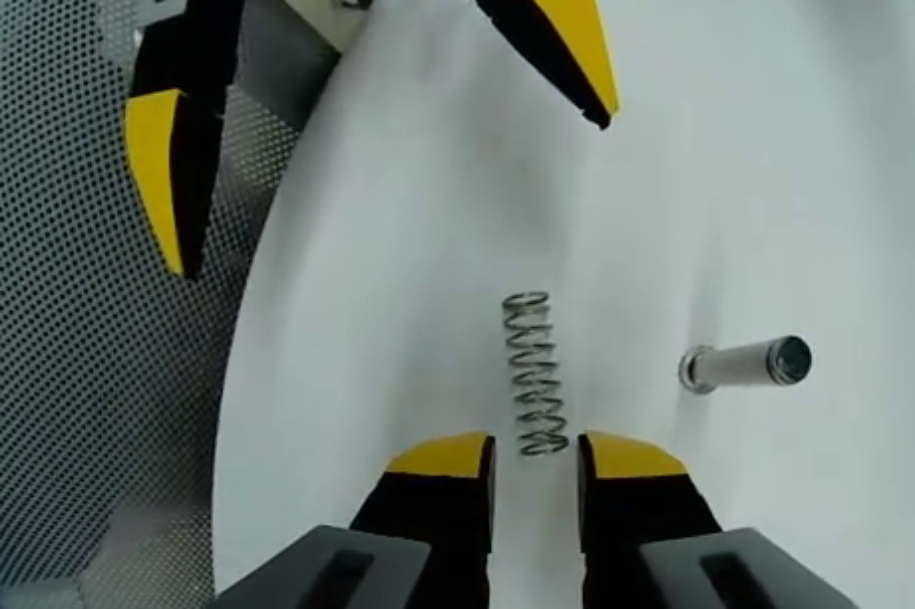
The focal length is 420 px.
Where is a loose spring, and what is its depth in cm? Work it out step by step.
Location: (536, 369)
Endpoints: (525, 293), (543, 456)
Apparent span = sqrt((543 - 525)^2 + (456 - 293)^2) = 164 px
Real span ≈ 5.5 cm
Depth = focal length * real span / apparent span = 420 * 5.5 / 164 = 14.1 cm
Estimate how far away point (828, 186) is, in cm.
15.2
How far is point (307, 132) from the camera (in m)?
0.169
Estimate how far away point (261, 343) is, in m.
0.139
